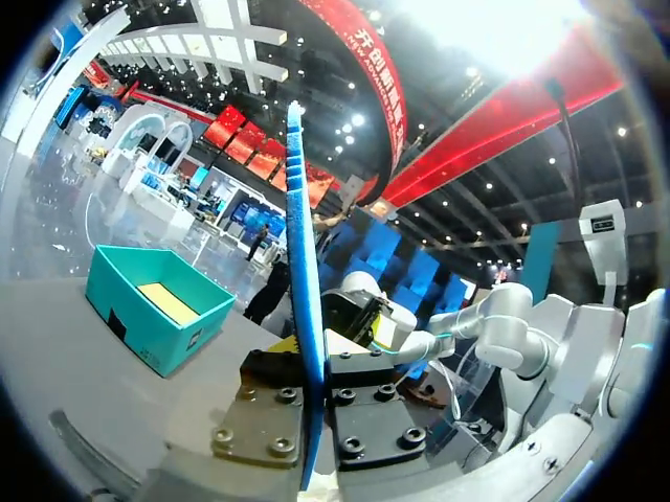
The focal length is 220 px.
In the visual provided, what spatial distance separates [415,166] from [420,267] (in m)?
3.75

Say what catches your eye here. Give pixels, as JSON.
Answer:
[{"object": "insole", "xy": [305, 272]}]

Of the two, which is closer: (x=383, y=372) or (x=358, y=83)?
(x=383, y=372)

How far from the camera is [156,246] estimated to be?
9.678 feet

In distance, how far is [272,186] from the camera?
6911 millimetres

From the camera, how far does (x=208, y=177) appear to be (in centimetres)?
661.7

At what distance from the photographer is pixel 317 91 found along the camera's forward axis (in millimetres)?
4614

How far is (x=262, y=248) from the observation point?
684.4 centimetres

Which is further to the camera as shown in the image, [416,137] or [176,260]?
[416,137]

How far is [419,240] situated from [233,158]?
7045mm

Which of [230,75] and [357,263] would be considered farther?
[230,75]

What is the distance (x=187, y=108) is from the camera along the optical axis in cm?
584.0

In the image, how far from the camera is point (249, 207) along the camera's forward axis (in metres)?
6.87

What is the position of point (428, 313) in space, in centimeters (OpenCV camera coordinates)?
(120.9, 75.5, 234.2)

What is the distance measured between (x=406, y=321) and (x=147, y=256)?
72.5 cm

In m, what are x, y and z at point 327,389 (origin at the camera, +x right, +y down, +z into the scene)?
(0.000, 0.055, 0.075)

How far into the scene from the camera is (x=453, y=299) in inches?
93.45

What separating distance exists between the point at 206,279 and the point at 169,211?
505.1 centimetres
